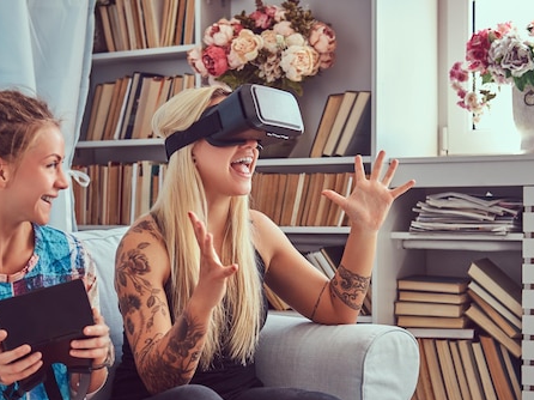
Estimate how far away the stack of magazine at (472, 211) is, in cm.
254.1
